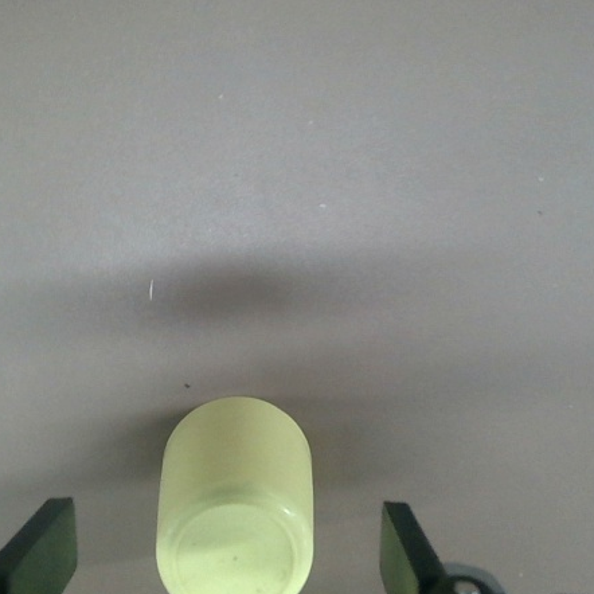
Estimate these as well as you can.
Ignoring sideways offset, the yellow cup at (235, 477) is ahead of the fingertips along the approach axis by 2.5 cm.
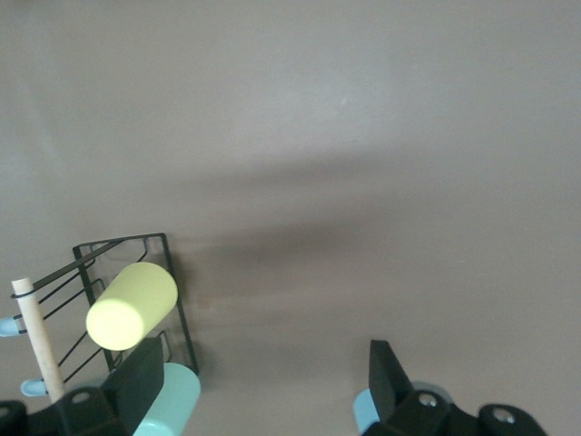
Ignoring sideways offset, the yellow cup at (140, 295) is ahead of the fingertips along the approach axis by 19.8 cm.
